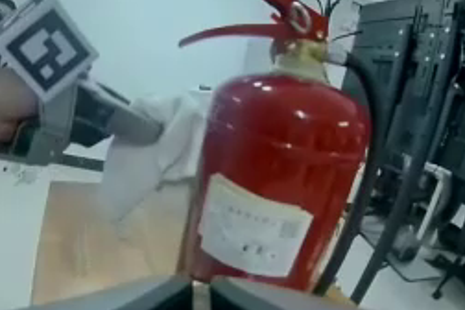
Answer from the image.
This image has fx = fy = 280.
Determine whether the white paper label at (253, 235) is narrower than 3.9 centimetres.
no

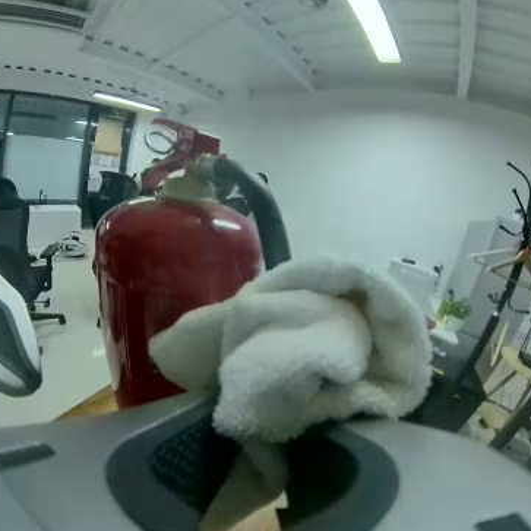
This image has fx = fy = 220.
Determine whether the white cloth at (319, 340) is narrower than 3 centimetres.
no

